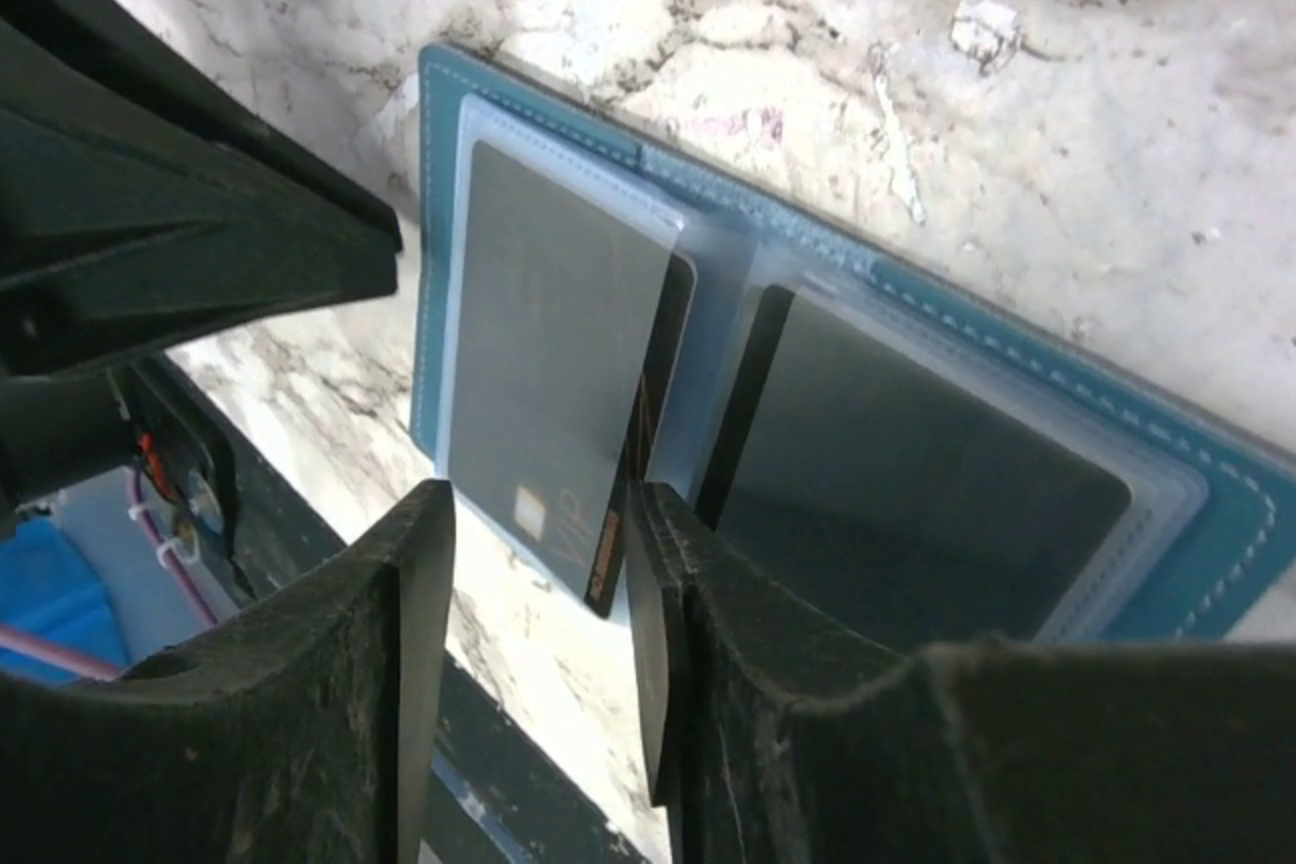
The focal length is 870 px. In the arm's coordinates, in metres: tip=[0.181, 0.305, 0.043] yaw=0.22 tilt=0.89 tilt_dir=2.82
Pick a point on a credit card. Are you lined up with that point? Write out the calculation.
Credit card: pixel (645, 429)
Where the gripper would land if it went straight down: (614, 459)
Error right in the image ≈ 0.007 m
Error up in the image ≈ 0.010 m
Image right, in the arm's axes = (cos(yaw), sin(yaw)) = (cos(0.22), sin(0.22)) = (0.976, 0.218)
Image up, in the arm's axes = (-sin(yaw), cos(yaw)) = (-0.218, 0.976)
Move = error right * image right + error up * image up = 0.007 * (0.976, 0.218) + 0.010 * (-0.218, 0.976) = (0.005, 0.011) m
Target = tip + move = (0.181, 0.305) + (0.005, 0.011) = (0.186, 0.316) m
Length of the move = sqrt(0.005^2 + 0.011^2) = 0.012 m
Lined up (within 0.02 m)? 0.012 < 0.02, so yes
